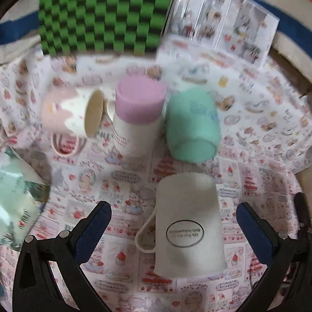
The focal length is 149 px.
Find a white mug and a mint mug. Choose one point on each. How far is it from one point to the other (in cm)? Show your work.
White mug: pixel (187, 223), depth ≈ 13.3 cm
Mint mug: pixel (191, 129), depth ≈ 19.4 cm
Gap across the image ≈ 10.2 cm
Depth gap = 19.4 - 13.3 = 6.1 cm
Distance = √(gap across the image² + depth gap²) = √(10.2² + 6.1²) = 11.9 cm
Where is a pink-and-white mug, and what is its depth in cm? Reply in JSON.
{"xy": [137, 114], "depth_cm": 16.9}
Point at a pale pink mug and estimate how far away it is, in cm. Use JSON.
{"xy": [70, 114], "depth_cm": 16.6}
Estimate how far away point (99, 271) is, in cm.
13.9
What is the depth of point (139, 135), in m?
0.197
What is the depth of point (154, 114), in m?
0.180
